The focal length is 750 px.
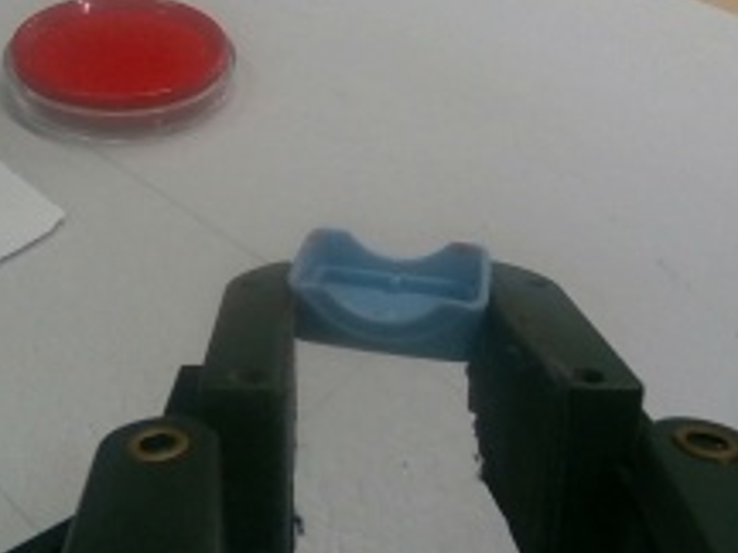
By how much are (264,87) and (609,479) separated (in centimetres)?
23.2

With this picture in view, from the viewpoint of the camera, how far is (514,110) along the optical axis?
288 millimetres

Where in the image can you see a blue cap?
(391, 291)

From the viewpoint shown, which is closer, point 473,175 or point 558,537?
point 558,537

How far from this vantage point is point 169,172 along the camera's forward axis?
235 millimetres

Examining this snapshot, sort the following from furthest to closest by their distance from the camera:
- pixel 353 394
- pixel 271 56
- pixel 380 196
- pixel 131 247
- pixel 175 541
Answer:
pixel 271 56, pixel 380 196, pixel 131 247, pixel 353 394, pixel 175 541

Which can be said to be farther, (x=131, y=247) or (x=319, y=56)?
(x=319, y=56)

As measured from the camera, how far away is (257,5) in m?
0.32

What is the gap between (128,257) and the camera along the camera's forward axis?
0.21 m

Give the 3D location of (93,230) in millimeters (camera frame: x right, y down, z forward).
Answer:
(-80, -13, 211)

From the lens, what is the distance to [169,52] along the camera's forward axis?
0.858ft

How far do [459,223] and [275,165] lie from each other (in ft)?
0.21

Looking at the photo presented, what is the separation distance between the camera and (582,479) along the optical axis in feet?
0.24

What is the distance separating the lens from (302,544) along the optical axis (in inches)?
6.09

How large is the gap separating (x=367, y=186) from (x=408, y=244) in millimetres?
29

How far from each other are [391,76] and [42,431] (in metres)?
0.19

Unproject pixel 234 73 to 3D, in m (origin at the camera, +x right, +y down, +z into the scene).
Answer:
(-0.052, -0.078, 0.282)

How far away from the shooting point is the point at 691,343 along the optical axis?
0.21m
